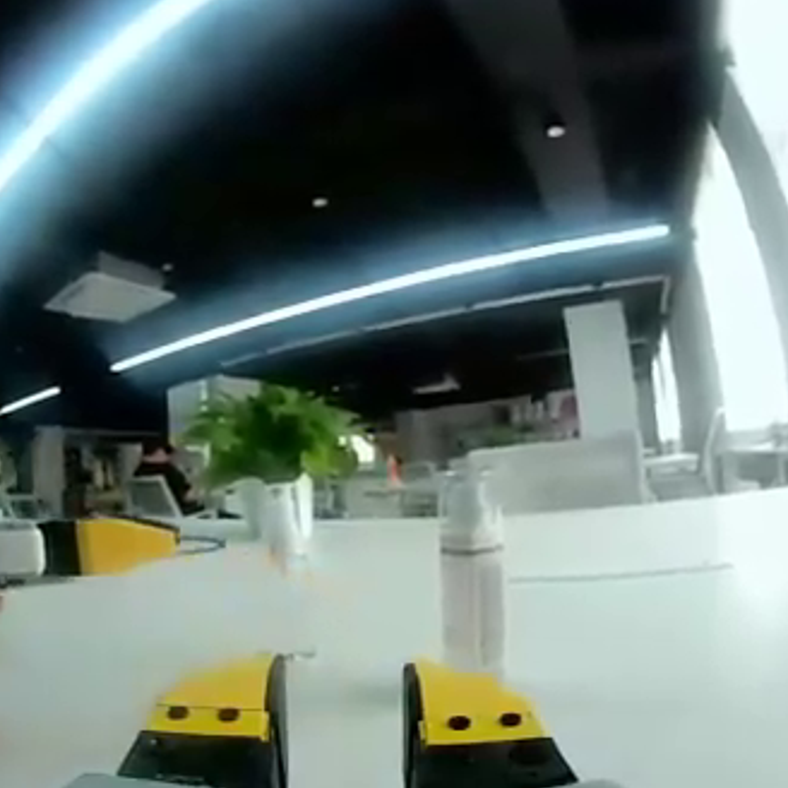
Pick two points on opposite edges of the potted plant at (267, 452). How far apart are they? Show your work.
True span ≈ 23.8 cm
Endpoints: (241, 495), (304, 393)
Apparent span = sqrt((304 - 241)^2 + (495 - 393)^2) = 120 px
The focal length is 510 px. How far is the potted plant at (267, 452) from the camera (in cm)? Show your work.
Distance = focal length * true span / apparent span = 510 * 23.8 / 120 = 101.2 cm
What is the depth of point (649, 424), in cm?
470.3
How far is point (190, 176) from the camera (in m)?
2.67
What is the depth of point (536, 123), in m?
2.37
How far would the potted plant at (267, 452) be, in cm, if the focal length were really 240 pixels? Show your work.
Distance = focal length * true span / apparent span = 240 * 23.8 / 120 = 47.6 cm
